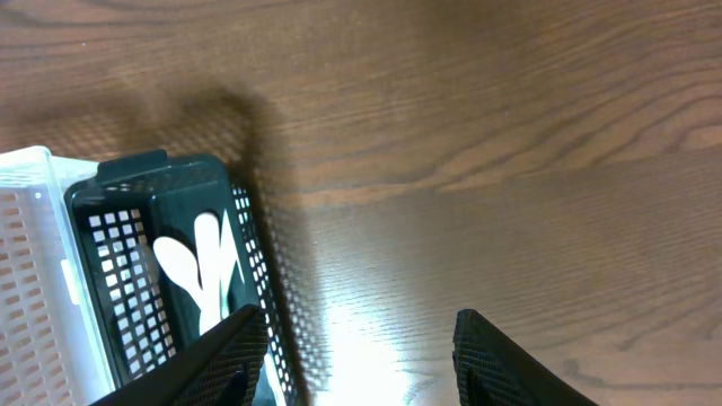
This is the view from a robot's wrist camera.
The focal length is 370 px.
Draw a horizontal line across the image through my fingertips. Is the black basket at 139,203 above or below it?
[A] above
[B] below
A
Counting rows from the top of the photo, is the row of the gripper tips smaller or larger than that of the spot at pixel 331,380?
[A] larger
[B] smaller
B
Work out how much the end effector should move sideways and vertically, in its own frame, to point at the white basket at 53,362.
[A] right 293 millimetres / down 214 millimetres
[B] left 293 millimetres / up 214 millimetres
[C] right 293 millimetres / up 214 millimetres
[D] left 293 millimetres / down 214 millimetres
D
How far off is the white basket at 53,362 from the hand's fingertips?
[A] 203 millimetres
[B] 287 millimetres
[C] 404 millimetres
C
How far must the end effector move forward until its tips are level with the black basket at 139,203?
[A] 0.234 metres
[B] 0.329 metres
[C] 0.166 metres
A
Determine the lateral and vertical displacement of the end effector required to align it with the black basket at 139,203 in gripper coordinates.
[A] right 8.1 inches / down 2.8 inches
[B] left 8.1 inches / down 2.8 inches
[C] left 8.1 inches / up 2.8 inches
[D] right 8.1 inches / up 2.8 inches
B
